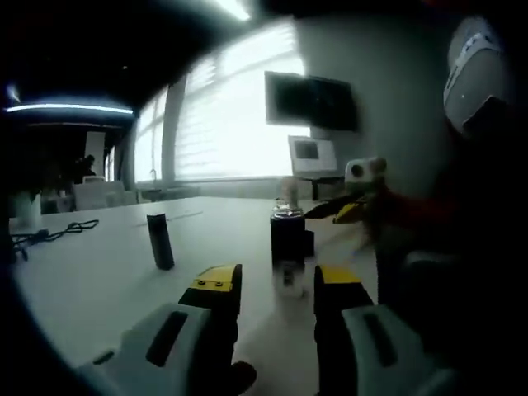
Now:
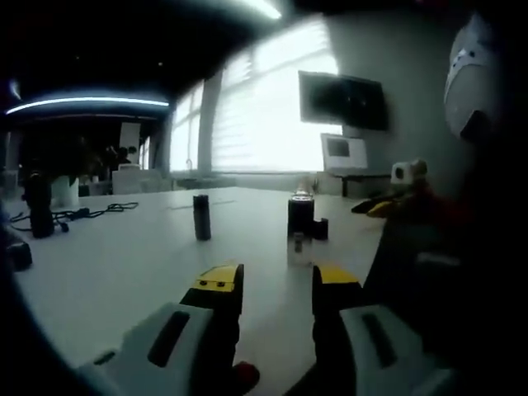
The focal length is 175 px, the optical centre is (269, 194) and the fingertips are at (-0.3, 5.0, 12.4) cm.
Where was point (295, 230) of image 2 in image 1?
[283, 258]
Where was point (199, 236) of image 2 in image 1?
[159, 265]
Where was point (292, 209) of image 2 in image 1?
[277, 228]
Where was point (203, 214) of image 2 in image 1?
[161, 239]
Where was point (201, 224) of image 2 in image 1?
[160, 252]
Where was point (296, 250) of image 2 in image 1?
[286, 282]
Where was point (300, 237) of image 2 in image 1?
[290, 266]
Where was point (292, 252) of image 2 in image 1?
[280, 285]
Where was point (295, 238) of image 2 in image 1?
[284, 267]
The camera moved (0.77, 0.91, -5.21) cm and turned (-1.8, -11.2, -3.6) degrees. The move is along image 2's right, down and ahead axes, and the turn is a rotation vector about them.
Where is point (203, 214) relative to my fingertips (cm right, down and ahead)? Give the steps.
Match in image 1: (161, 239)
Lens distortion: noticeable, but triangulation still works here
Corrected for the turn = (161, 239) rotated by (1.8, 11.2, 3.6) degrees = (202, 224)
Disparity in y = 224 − 214 = 10 px
Pixels from centre = 224 − 194 = 30 px
Depth = (focal length × move down − pixels from centre × move ahead) / disparity = (175 × 0.91 − 30 × (-5.21)) / 10 = (159.25 − (-156.3)) / 10 = 315.55 / 10 = 31.6 cm
Right of the camera ≈ -12.6 cm
Down from the camera ≈ 3.8 cm
From the fingertips = (right, down, depth) − fingertips = (-12.6, 3.8, 31.6) − (-0.3, 5.0, 12.4) = (-12.3, -1.2, 19.2) cm
Would the fingertips close on that exact spot? no
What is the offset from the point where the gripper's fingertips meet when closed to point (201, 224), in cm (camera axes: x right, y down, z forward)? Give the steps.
Match in image 1: (160, 252)
Lens distortion: noticeable, but triangulation still works here
Corrected for the turn = (160, 252) rotated by (1.8, 11.2, 3.6) degrees = (201, 236)
Disparity in y = 236 − 224 = 12 px
Pixels from centre = 236 − 194 = 42 px
Depth = (focal length × move down − pixels from centre × move ahead) / disparity = (175 × 0.91 − 42 × (-5.21)) / 12 = (159.25 − (-218.82)) / 12 = 378.07 / 12 = 31.5 cm
Right of the camera ≈ -13.0 cm
Down from the camera ≈ 5.8 cm
From the fingertips = (right, down, depth) − fingertips = (-13.0, 5.8, 31.5) − (-0.3, 5.0, 12.4) = (-12.7, 0.8, 19.1) cm
Would the fingertips close on that exact spot? no
